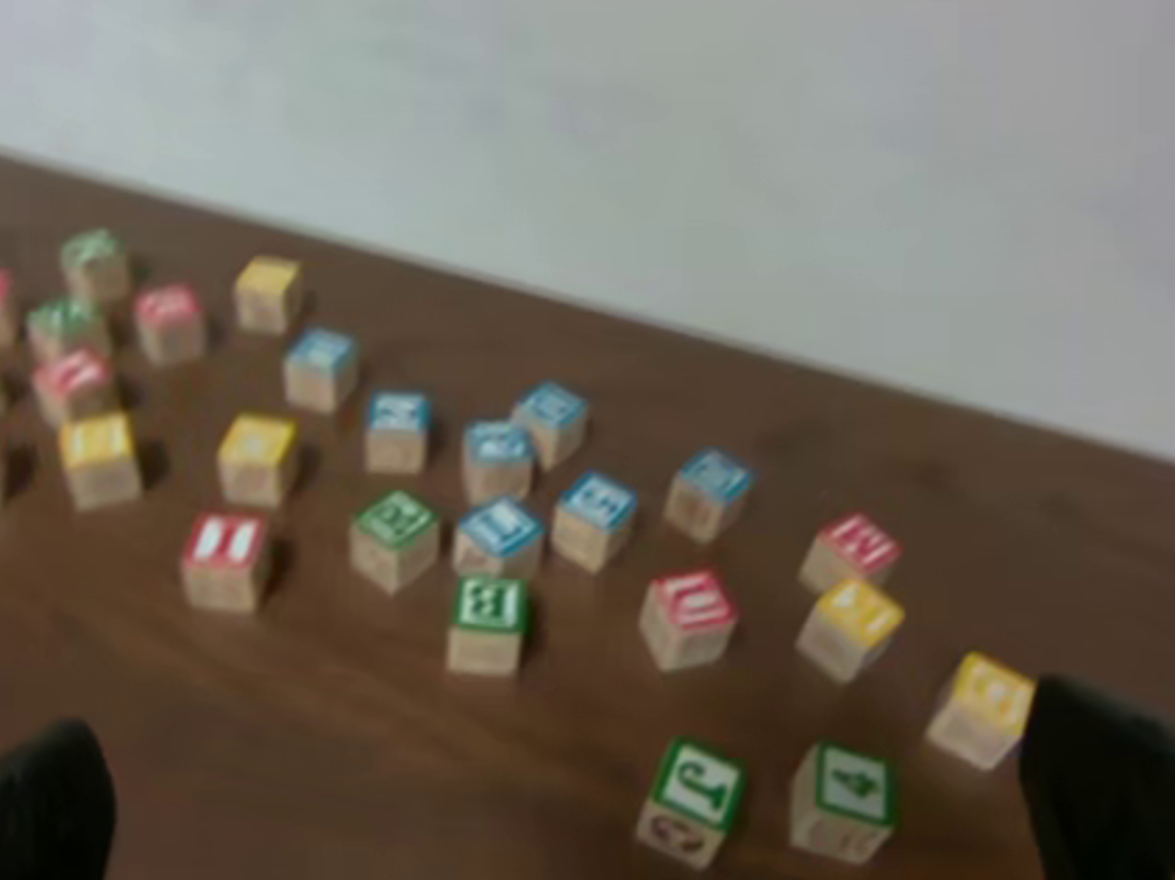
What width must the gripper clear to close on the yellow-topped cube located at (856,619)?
approximately 0.045 m
